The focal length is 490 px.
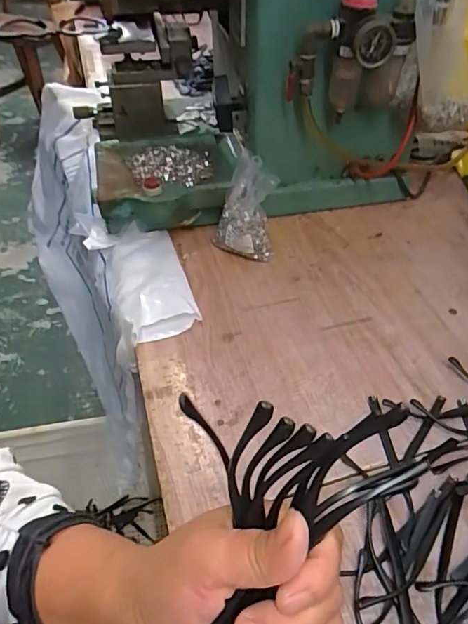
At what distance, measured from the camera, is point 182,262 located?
608 millimetres

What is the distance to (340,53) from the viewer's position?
1.656ft

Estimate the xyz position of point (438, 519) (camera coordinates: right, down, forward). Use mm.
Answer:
(160, 161, 370)

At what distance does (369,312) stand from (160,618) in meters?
0.396

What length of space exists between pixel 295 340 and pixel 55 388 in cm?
106.6

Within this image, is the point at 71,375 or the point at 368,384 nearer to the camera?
the point at 368,384

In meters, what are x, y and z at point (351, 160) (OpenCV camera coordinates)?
(0.158, -0.202, 0.639)

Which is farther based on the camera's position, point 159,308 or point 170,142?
point 170,142

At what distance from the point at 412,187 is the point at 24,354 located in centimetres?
120.3

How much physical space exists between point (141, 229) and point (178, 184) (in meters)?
0.074

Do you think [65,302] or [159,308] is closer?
[159,308]

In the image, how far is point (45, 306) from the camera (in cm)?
160.4

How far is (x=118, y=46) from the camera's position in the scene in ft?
2.122

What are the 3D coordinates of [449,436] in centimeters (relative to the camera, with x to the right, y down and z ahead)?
(19.2, 11.1, 42.2)

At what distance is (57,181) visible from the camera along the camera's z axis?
0.972m

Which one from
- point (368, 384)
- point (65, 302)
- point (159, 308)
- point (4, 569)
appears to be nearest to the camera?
point (4, 569)

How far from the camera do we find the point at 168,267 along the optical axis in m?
0.581

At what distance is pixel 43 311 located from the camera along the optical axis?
1.590 meters

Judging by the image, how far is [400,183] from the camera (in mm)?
677

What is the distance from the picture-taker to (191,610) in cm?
20.2

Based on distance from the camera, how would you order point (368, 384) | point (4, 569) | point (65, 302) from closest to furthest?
1. point (4, 569)
2. point (368, 384)
3. point (65, 302)

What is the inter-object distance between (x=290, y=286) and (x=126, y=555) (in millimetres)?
382

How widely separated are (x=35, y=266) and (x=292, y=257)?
1.371 metres
